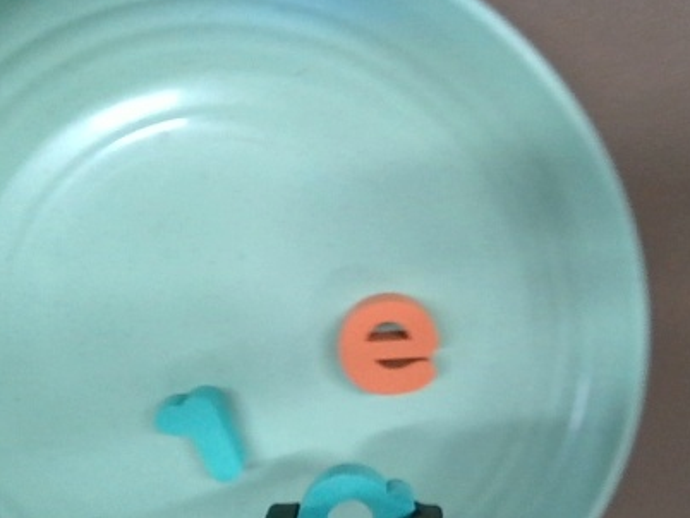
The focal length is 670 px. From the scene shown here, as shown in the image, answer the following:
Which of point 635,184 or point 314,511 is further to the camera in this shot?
point 635,184

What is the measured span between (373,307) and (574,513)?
0.240 feet

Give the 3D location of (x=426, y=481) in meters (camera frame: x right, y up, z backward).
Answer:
(0.023, -0.062, -0.179)

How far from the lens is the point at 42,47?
0.156 meters

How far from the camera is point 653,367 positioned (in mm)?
179

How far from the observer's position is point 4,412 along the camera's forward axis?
177 mm

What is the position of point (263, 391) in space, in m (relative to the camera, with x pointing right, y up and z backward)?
(-0.021, -0.036, -0.177)

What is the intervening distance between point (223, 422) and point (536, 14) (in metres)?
0.129

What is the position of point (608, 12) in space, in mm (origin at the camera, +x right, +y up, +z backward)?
(65, 60, -161)

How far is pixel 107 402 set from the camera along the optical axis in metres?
0.178

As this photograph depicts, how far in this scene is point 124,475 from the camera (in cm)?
18.1

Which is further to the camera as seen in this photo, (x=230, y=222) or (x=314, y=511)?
(x=230, y=222)

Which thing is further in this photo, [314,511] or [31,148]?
[31,148]

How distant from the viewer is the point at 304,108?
16.3 cm

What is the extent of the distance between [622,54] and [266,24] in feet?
0.284

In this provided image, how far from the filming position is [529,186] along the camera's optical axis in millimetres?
159

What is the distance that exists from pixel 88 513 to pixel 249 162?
106 mm

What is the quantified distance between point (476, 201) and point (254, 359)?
7.0 cm

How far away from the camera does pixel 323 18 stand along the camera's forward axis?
0.504ft

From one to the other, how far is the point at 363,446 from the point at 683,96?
0.124m

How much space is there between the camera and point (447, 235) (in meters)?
0.168
